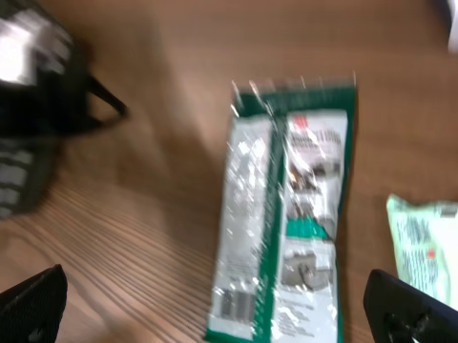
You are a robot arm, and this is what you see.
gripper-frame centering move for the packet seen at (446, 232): Right by 19.1cm / down by 8.2cm.
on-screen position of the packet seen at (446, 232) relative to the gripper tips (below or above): Above.
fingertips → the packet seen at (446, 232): 25.1cm.
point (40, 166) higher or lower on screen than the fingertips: Higher.
